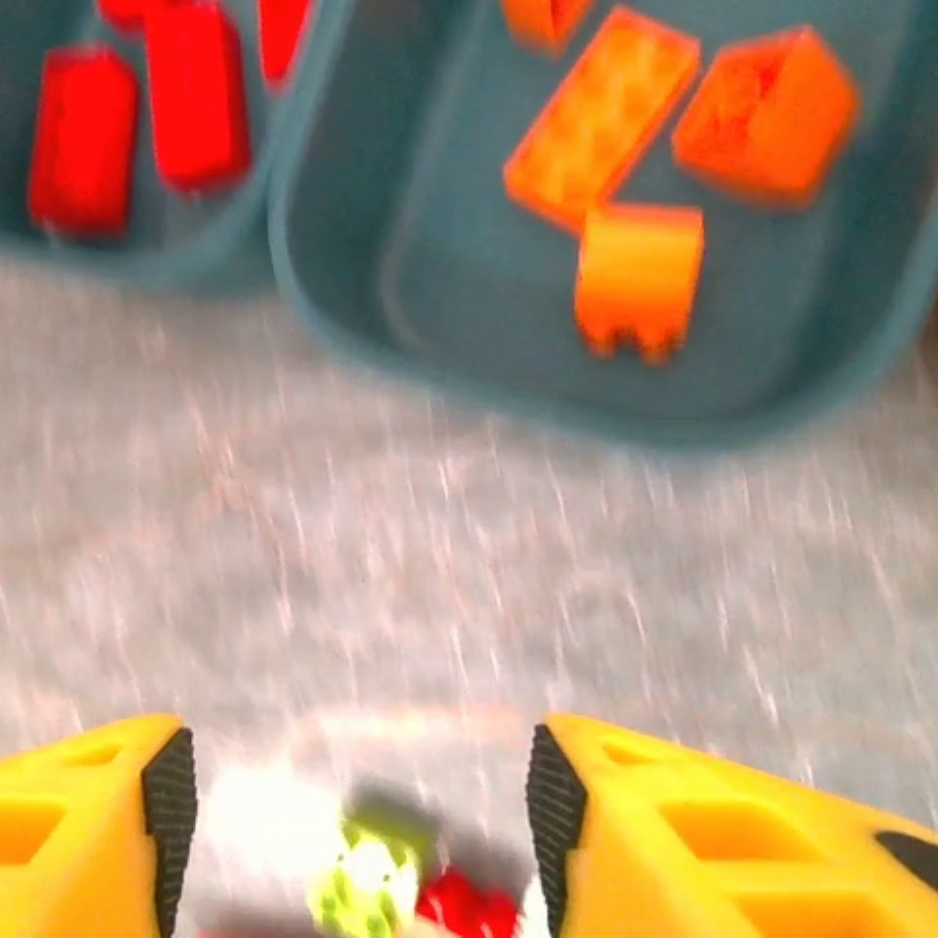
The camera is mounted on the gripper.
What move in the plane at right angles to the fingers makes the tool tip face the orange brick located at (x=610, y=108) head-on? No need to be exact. Right: 0.08 m, up: 0.07 m.
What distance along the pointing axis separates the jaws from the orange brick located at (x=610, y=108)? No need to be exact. 0.20 m.
